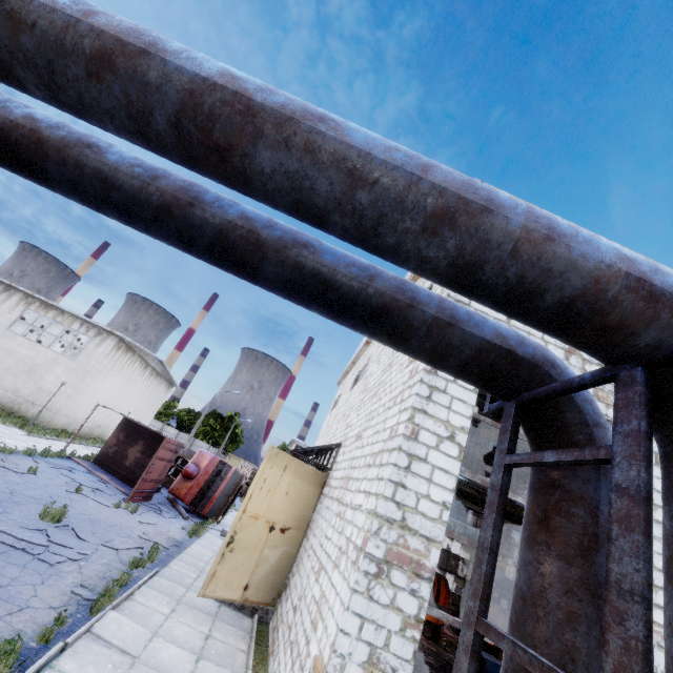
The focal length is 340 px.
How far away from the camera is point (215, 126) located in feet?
5.54

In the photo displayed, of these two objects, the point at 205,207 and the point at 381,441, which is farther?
the point at 381,441

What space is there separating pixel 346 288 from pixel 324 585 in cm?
606

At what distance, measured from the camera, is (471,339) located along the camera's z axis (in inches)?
102

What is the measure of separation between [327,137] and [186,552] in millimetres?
14979

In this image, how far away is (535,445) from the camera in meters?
2.67

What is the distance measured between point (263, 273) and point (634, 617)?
8.92ft

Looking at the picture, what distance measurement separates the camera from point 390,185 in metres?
1.66

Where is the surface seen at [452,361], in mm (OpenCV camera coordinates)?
(920, 196, 2664)

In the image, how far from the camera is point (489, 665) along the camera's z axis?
772 cm

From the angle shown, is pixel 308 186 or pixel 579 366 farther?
pixel 579 366

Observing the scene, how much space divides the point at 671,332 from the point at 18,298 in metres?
36.0

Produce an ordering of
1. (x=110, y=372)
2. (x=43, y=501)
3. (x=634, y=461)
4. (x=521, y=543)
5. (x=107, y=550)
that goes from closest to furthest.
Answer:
1. (x=634, y=461)
2. (x=521, y=543)
3. (x=107, y=550)
4. (x=43, y=501)
5. (x=110, y=372)

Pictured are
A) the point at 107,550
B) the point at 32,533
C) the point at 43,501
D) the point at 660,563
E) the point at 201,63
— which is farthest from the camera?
the point at 43,501

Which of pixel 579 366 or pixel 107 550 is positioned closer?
pixel 579 366

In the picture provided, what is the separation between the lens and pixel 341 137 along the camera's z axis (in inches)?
65.9

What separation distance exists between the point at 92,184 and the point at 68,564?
9.46m

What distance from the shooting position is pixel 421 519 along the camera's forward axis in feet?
17.2

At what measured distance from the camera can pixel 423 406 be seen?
594 centimetres

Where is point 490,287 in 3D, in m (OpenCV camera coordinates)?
(0.82, -0.26, 1.79)

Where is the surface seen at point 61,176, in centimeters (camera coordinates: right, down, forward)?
(-217, -127, 266)

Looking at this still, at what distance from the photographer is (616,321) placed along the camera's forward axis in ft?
5.59

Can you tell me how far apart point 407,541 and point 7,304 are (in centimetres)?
3382
